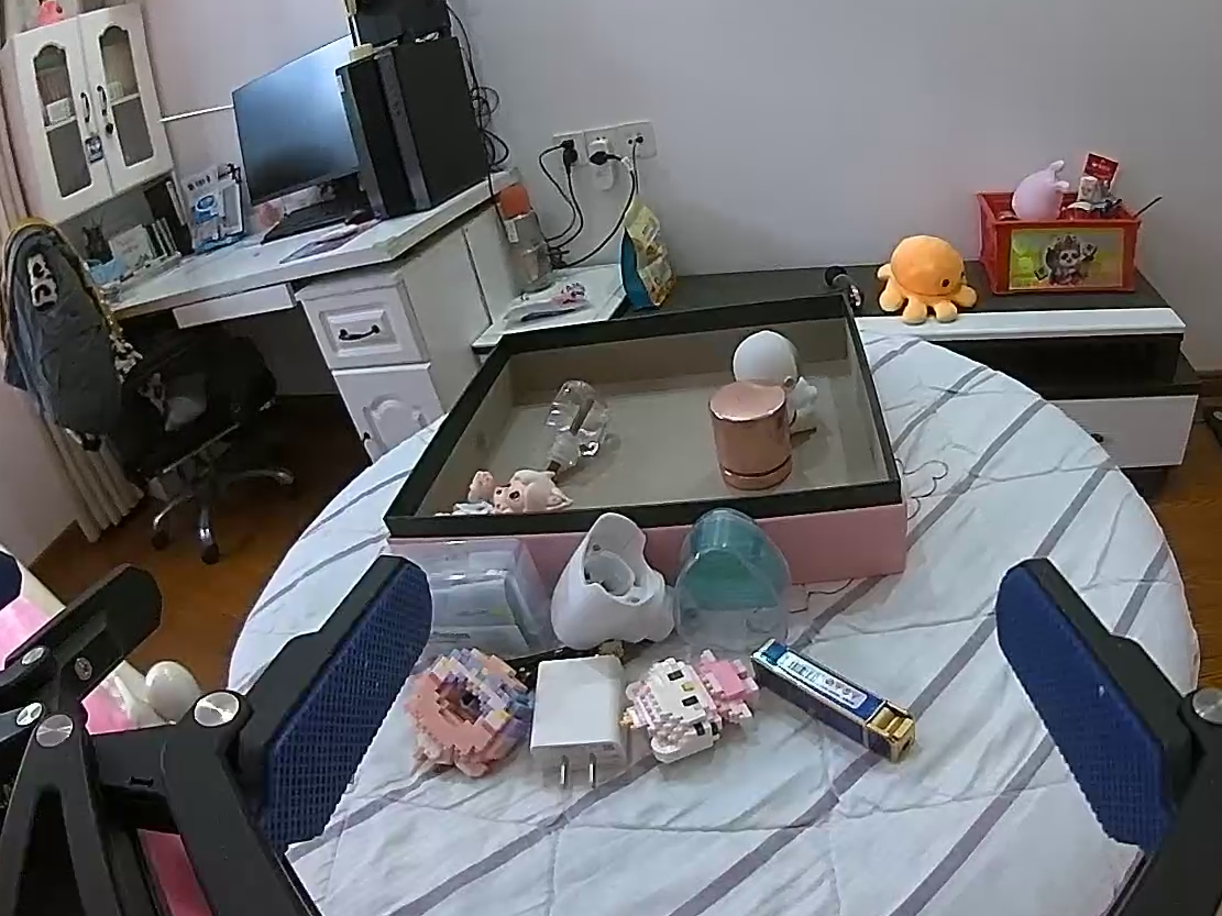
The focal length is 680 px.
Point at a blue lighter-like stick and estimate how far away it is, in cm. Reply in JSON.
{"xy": [833, 693], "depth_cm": 25.6}
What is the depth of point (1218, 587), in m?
0.98
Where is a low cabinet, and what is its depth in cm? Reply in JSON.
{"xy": [1075, 324], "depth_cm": 113.8}
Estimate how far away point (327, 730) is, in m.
0.07
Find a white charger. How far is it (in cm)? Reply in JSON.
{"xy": [576, 715], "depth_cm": 26.2}
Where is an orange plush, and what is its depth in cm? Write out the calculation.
Location: (926, 277)
Edges: (923, 234), (929, 320)
Size in pixels = √((929 − 923)² + (320 − 234)²) = 86 px
Physical size ≈ 16.5 cm
Distance = focal length × physical size / size in pixels = 680 × 16.5 / 86 = 130.5 cm
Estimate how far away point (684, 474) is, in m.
0.43
